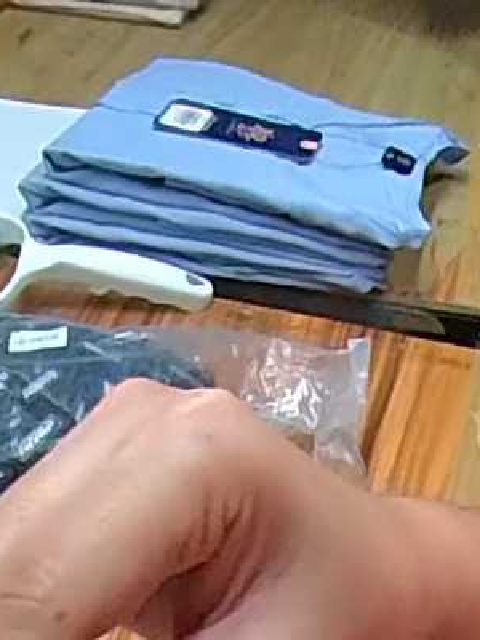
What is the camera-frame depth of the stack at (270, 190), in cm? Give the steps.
Edge pixels: (44, 147), (431, 229)
Actual size across the view ~ 29.9 cm
Size in pixels = sqrt((431 - 44)**2 + (229 - 147)**2) = 396 px
Focal length ~ 960 px
Distance from the camera = focal length * actual size / size in pixels = 960 * 29.9 / 396 = 72.5 cm
